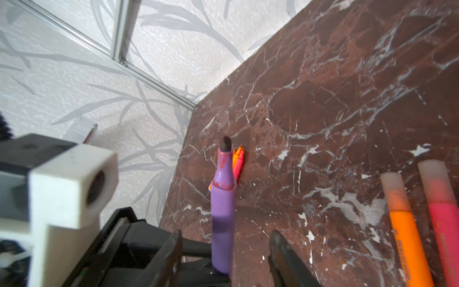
1. sideways offset the orange pen located at column 402, row 223 vs gripper
Use centimeters. Number only. Positive means left.
-16
2. How far is it, along the gripper's heading, from the fingertips to the orange pen located at column 402, row 223, in centimeters? Number only.
4
